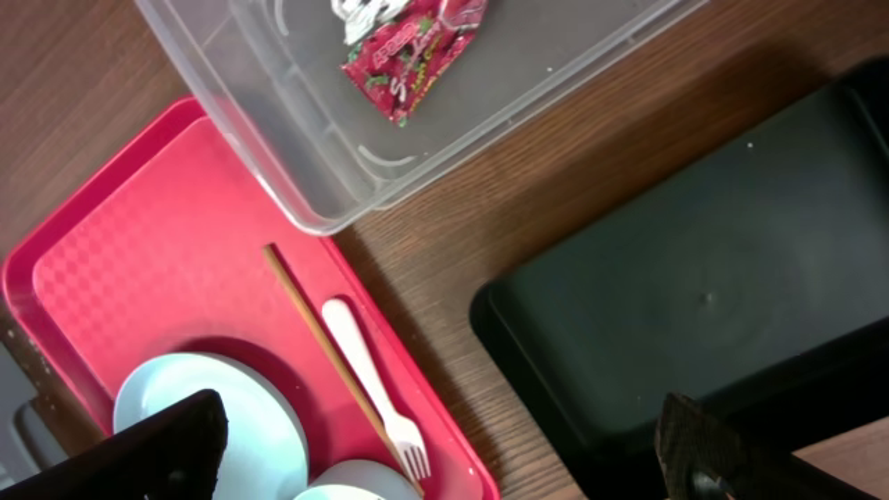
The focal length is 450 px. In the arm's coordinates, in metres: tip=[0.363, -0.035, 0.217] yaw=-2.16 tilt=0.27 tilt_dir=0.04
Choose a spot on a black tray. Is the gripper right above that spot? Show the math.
Black tray: at (711, 297)
Spot straight below the gripper: (494, 231)
Error right in the image ≈ 0.144 m
Error up in the image ≈ -0.039 m
Image right, in the arm's axes = (cos(yaw), sin(yaw)) = (cos(-2.16), sin(-2.16)) = (-0.556, -0.831)
Image up, in the arm's axes = (-sin(yaw), cos(yaw)) = (0.831, -0.556)
Move = error right × image right + error up × image up = 0.144 × (-0.556, -0.831) + (-0.039) × (0.831, -0.556) = (-0.112, -0.098) m
New position = tip + move = (0.363, -0.035) + (-0.112, -0.098) = (0.251, -0.133) m
Distance to move = √((-0.112)² + (-0.098)²) = 0.149 m
Lined up (within 0.02 m)? 0.149 ≥ 0.02, so no
